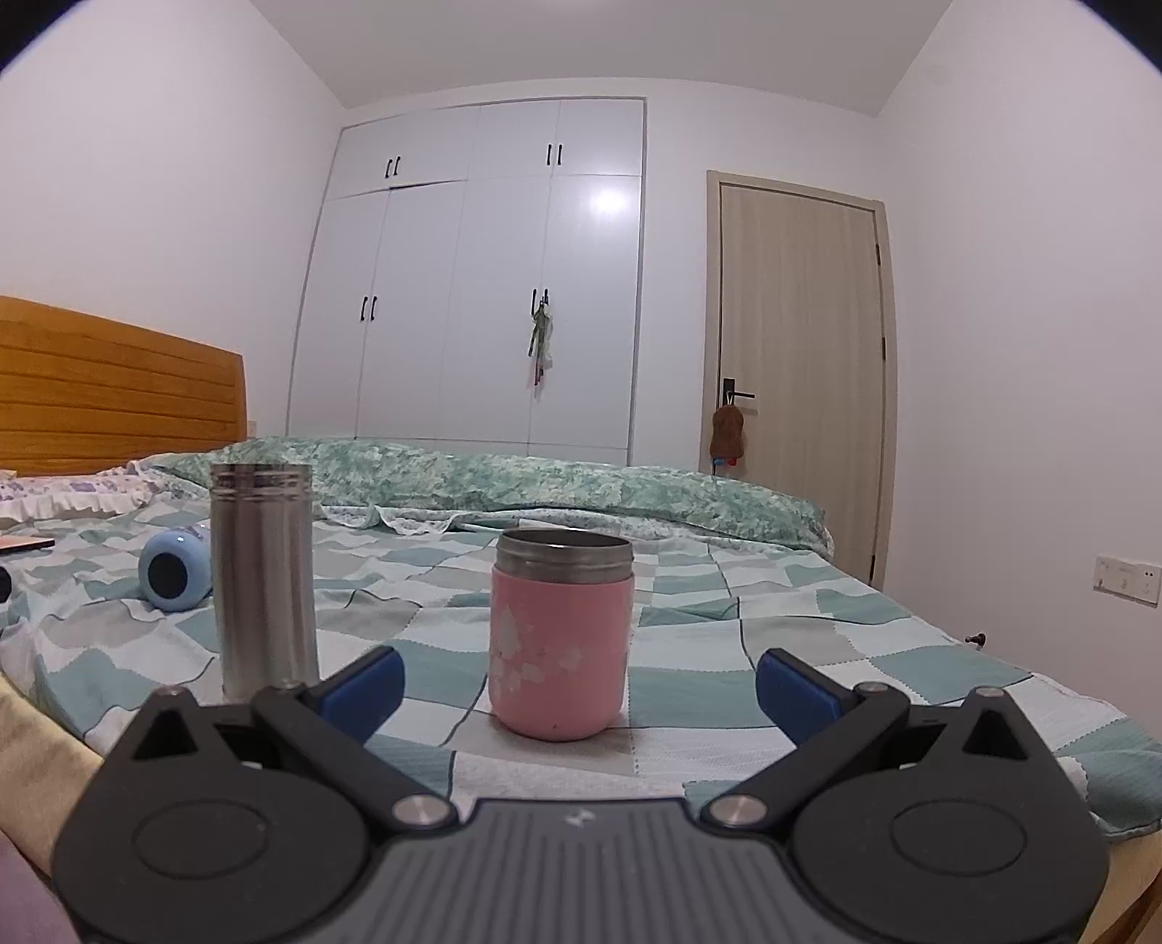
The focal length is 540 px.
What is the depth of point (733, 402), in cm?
229.6
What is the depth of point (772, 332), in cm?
225.6
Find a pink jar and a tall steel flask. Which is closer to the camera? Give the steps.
Pink jar: pixel (560, 640), depth ≈ 27.9 cm
Tall steel flask: pixel (263, 582), depth ≈ 25.1 cm
Depths: 25.1 < 27.9
Closer to the camera: tall steel flask
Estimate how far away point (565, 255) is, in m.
2.305
